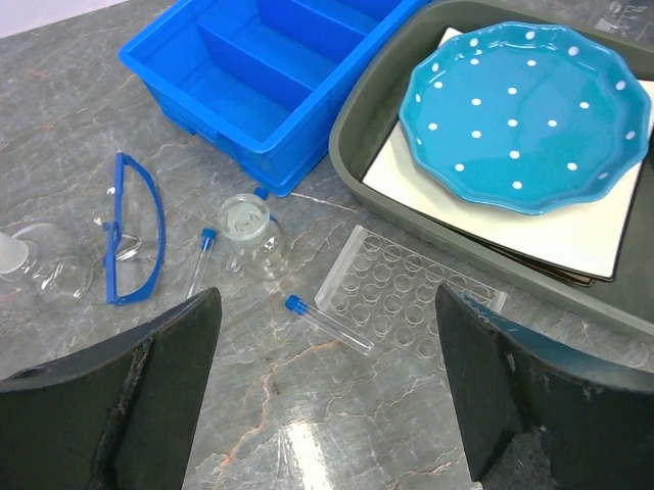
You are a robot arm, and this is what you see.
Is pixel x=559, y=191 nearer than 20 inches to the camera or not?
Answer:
yes
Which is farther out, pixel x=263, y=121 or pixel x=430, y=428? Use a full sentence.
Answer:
Between pixel x=263, y=121 and pixel x=430, y=428, the more distant from the lens is pixel x=263, y=121.
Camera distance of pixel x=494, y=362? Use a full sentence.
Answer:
From where the picture was taken, pixel x=494, y=362 is about 3.7 inches away.
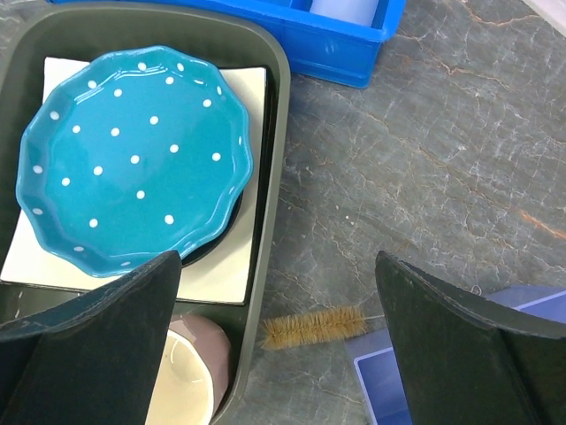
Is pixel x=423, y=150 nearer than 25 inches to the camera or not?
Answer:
yes
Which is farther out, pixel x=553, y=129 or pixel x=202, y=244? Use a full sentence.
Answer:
Between pixel x=553, y=129 and pixel x=202, y=244, the more distant from the lens is pixel x=553, y=129.
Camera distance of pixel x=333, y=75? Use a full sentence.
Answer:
From where the picture was taken, pixel x=333, y=75 is about 13.3 inches away.
